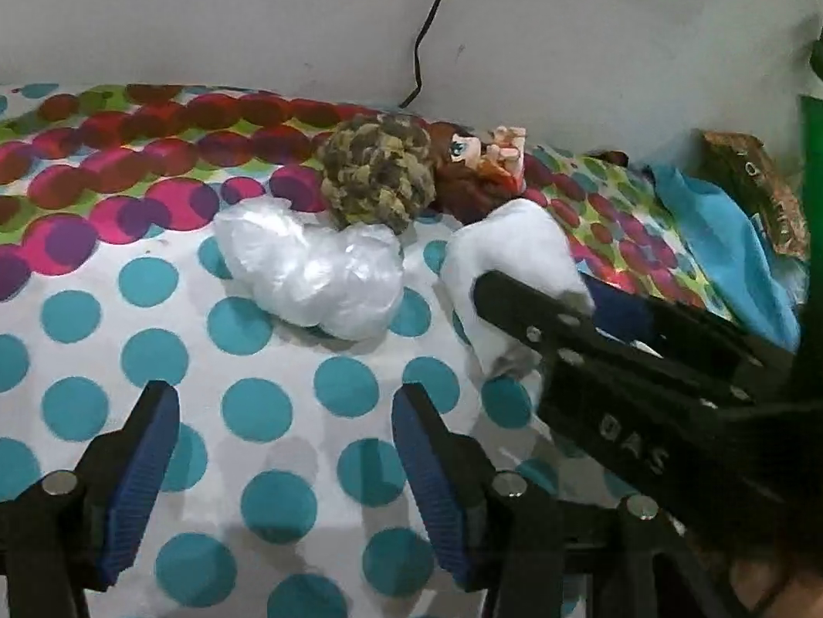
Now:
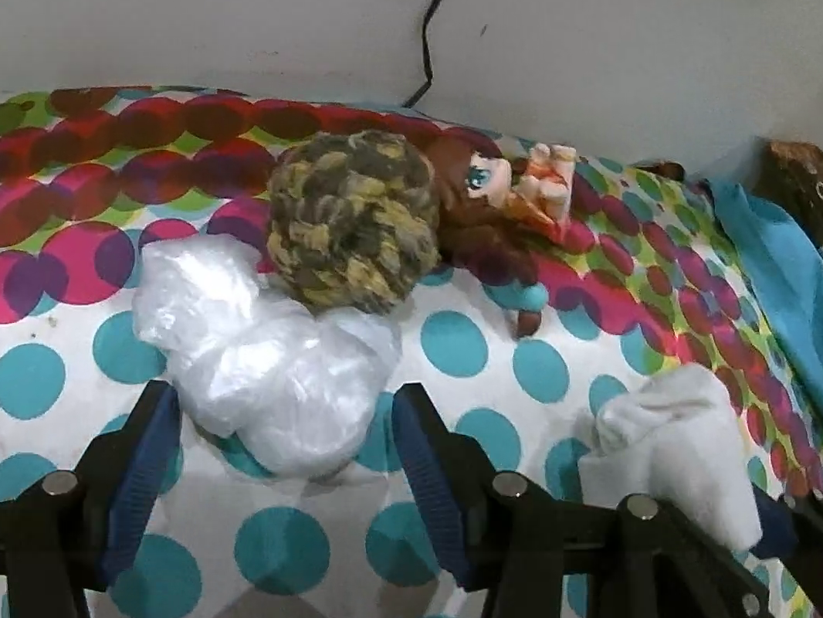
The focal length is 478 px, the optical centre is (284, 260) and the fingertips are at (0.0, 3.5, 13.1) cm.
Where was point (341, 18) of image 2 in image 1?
[356, 40]
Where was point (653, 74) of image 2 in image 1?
[594, 79]
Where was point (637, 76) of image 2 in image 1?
[580, 81]
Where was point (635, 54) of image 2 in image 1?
[578, 64]
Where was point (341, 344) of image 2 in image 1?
[376, 245]
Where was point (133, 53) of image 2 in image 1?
[194, 60]
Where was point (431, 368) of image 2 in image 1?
[432, 274]
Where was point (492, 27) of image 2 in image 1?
[466, 47]
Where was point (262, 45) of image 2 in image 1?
[297, 58]
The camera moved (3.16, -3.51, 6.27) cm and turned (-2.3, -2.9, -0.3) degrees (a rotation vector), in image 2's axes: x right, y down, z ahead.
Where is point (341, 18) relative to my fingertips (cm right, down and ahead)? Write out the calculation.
Match in image 1: (356, 40)
Lens distortion: too large to triangulate
Depth ≈ 18.9 cm
Right of the camera ≈ 2.5 cm
Down from the camera ≈ -10.6 cm
Offset = (right, down, depth) − fingertips = (2.5, -10.6, 18.9) − (0.0, 3.5, 13.1) = (2.5, -14.1, 5.8) cm
Between the fingers? no
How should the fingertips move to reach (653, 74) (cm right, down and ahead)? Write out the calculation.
Match in image 1: (594, 79)
Lens distortion: too large to triangulate
Depth ≈ 18.8 cm
Right of the camera ≈ 20.3 cm
Down from the camera ≈ -10.2 cm
Offset = (right, down, depth) − fingertips = (20.3, -10.2, 18.8) − (0.0, 3.5, 13.1) = (20.3, -13.7, 5.7) cm
Between the fingers? no
